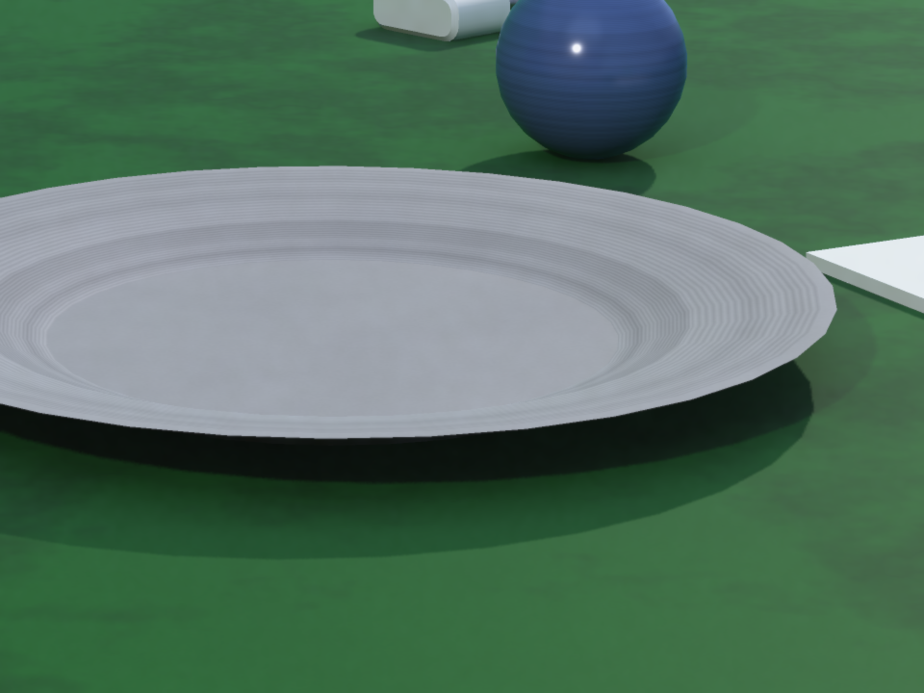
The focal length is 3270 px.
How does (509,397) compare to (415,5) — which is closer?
(509,397)

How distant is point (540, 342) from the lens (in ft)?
2.274

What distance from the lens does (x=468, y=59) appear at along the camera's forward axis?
39.33 inches

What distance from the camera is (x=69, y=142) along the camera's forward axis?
0.883 metres

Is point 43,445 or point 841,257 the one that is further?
point 841,257

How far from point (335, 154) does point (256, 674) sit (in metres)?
0.365

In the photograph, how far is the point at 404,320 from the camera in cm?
70.7

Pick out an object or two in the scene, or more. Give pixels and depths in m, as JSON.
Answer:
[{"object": "ball", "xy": [591, 72], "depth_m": 0.844}]

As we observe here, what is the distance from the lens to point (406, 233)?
0.763 m

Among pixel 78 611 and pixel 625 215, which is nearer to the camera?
pixel 78 611

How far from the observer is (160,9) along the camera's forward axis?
1070 millimetres

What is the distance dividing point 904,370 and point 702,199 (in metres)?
0.151

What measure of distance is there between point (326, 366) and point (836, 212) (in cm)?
19.5

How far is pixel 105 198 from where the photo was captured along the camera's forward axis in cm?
76.7

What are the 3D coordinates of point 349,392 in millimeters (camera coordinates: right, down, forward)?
(-23, 9, 657)

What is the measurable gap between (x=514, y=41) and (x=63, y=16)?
247 millimetres

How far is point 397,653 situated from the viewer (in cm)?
53.4

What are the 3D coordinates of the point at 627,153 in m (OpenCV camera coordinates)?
(0.044, -0.052, 0.881)
